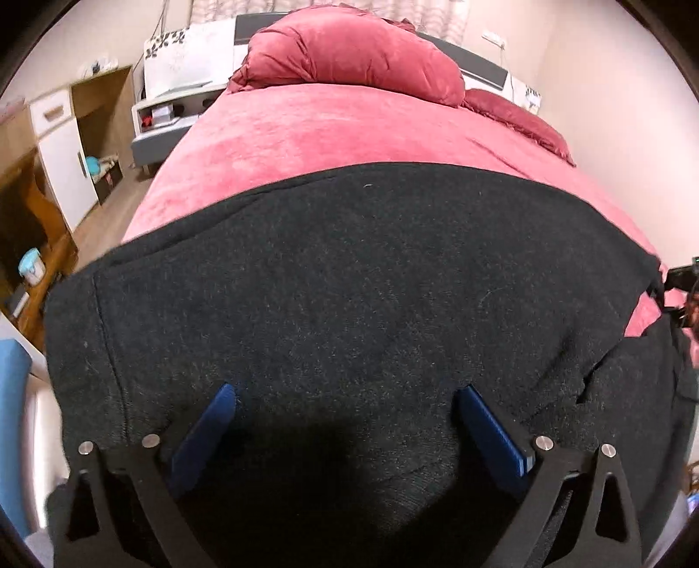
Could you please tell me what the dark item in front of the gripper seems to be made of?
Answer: It seems to be made of woven or knitted fabric.
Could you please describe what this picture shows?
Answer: A two-fingered gripper is close to a large piece of black cloth, possibly a garment, lying on a pink bed in a bedroom, with furniture in the background.
Kindly provide the distance between the pink bed located at 315,130 and the black garment located at 349,284. Answer in centimetres. Round it.
Answer: 28 cm
Work out how far the pink bed located at 315,130 is from the camera's viewpoint. Answer in centimetres. Round it.
Answer: 30 cm
Can you tell how far the surface at 526,316 is from the camera in centimetres? Round it.
Answer: 13 cm
I'd like the distance from the camera to the black garment located at 349,284. Answer in centimetres. Round it.
Answer: 13 cm
